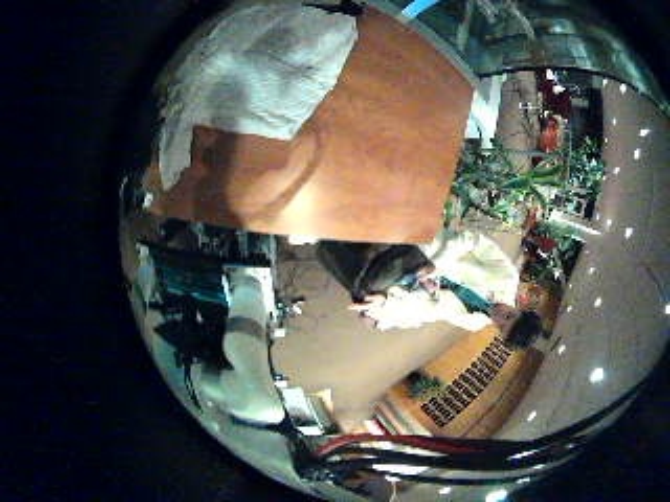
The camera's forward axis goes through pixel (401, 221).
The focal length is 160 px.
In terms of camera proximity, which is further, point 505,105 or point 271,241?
point 505,105

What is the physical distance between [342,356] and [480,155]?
8.173 ft

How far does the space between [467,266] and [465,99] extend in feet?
2.49

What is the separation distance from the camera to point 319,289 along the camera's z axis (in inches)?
44.42

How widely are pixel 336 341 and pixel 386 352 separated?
3.462ft

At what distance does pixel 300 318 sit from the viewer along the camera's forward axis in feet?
3.58

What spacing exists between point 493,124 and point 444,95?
34.46 inches

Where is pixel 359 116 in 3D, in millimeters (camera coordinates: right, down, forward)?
(-90, -219, 284)

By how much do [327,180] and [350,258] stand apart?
565 millimetres

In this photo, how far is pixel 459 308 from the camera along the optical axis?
754mm

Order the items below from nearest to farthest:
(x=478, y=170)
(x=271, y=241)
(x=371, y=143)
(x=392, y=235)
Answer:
(x=371, y=143) < (x=392, y=235) < (x=271, y=241) < (x=478, y=170)

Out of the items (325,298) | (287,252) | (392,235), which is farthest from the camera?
(325,298)

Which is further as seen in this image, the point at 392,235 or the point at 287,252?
the point at 287,252

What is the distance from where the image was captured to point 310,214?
29.3cm

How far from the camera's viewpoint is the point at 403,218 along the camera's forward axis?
0.43 m

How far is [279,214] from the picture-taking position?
0.26 meters

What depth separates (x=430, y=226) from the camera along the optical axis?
505 mm

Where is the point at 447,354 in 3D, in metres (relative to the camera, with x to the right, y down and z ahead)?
(1.286, 3.826, 3.533)

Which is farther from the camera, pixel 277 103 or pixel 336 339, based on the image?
pixel 336 339

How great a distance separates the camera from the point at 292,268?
95.7cm

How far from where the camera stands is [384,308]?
28.57 inches

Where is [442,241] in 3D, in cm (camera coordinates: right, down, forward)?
(21.5, 10.9, 80.9)

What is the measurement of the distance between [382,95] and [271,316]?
653 mm
